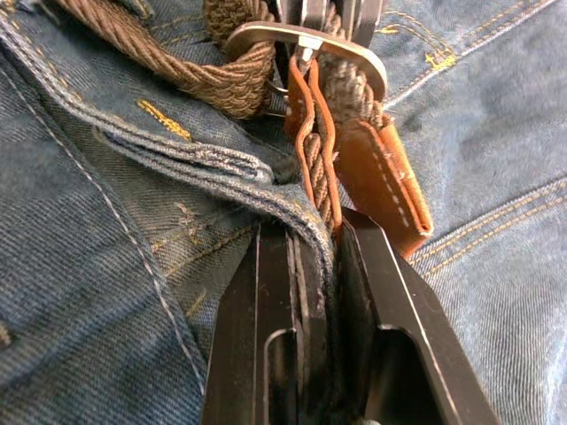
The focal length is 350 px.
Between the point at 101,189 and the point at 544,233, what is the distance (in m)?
0.15

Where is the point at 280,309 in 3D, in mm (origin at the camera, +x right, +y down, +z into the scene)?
(-1, 17, 59)

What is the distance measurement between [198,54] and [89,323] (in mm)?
89

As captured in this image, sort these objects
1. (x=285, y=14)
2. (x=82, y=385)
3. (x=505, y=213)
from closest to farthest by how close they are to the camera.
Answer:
(x=82, y=385), (x=285, y=14), (x=505, y=213)

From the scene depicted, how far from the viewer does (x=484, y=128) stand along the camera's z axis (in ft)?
0.48

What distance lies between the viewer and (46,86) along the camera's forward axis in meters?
0.08

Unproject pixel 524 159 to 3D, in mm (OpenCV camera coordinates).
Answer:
(98, -21, 139)

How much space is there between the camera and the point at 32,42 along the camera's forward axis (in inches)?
3.28

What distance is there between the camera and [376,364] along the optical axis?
0.193ft

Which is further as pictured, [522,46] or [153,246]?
[522,46]

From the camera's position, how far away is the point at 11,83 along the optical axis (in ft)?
0.29

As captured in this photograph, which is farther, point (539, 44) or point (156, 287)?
point (539, 44)

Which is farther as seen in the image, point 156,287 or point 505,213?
point 505,213

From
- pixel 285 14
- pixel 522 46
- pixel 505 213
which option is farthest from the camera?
pixel 522 46

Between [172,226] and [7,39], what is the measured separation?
0.194 ft

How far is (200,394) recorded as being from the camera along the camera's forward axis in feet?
0.25

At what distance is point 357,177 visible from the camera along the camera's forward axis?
99mm

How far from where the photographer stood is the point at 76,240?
3.12 inches

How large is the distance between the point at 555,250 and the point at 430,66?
8.9 cm

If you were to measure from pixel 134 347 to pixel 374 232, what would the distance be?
5.8cm

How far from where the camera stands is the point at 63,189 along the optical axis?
3.30 inches

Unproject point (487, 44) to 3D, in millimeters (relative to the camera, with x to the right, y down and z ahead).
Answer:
(99, -81, 165)

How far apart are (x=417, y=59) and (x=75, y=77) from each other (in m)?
0.13
